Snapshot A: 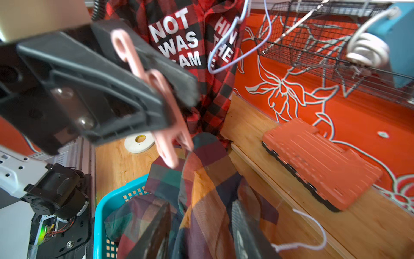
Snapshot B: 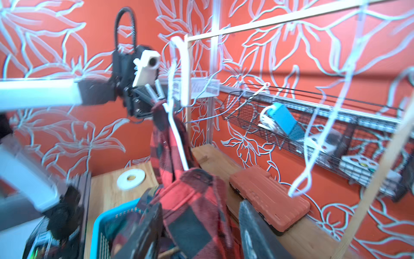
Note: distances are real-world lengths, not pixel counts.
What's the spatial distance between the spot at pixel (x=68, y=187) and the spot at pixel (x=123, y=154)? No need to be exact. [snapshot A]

0.21 m

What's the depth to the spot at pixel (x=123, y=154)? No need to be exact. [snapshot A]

0.55 m

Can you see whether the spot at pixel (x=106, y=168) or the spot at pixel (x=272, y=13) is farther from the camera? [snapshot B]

The spot at pixel (x=106, y=168)

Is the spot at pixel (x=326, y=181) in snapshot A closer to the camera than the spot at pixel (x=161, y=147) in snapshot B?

No

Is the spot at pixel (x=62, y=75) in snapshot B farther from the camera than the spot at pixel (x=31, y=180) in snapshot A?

Yes

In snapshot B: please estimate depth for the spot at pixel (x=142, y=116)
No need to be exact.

0.33 m

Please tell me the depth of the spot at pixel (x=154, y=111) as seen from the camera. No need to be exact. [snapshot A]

0.07 m

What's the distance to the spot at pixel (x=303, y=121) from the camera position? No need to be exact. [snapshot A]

0.55 m

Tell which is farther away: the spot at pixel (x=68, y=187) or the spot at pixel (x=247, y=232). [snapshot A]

The spot at pixel (x=68, y=187)

